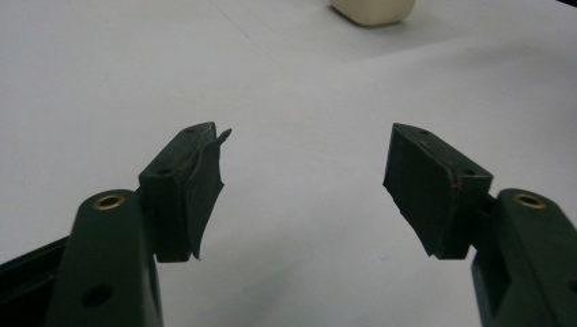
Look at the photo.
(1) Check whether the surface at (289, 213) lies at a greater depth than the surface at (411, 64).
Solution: no
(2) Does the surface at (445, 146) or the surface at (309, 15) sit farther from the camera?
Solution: the surface at (309, 15)
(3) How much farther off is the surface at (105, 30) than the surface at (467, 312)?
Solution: 13.3 centimeters
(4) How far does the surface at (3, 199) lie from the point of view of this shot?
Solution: 14.6 centimeters
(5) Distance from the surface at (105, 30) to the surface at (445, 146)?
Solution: 30.1 centimeters
